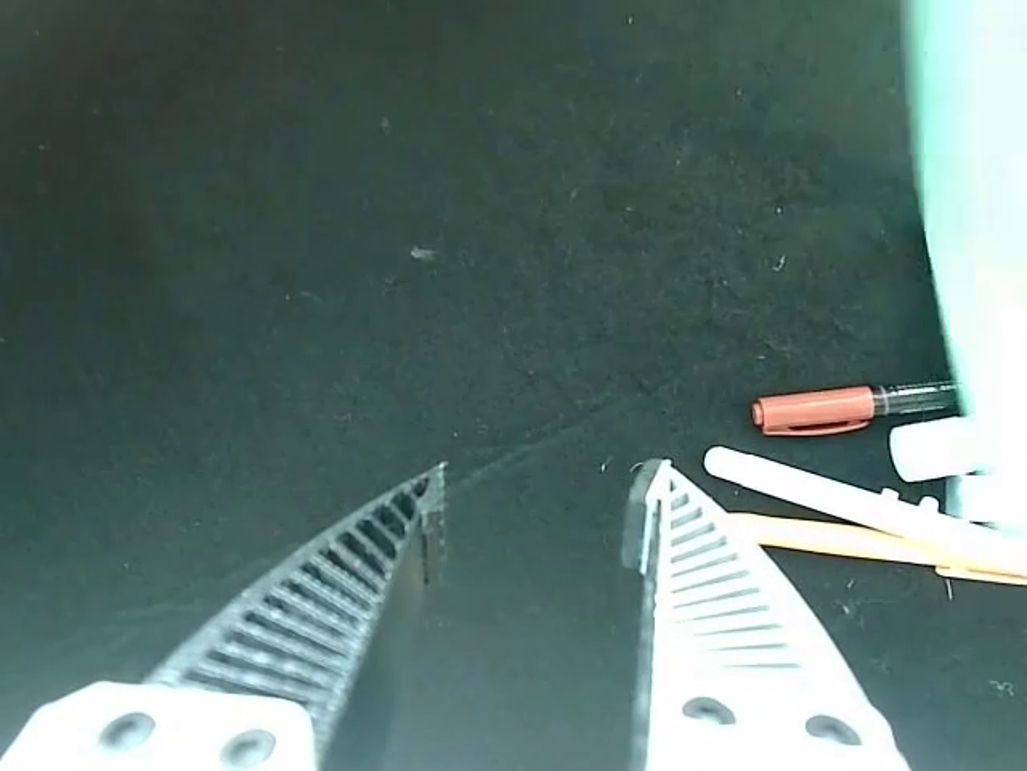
Query: How long is the brown marker, in cm?
Result: 7.3
Query: How broad is the brown marker, in cm?
Result: 1.7
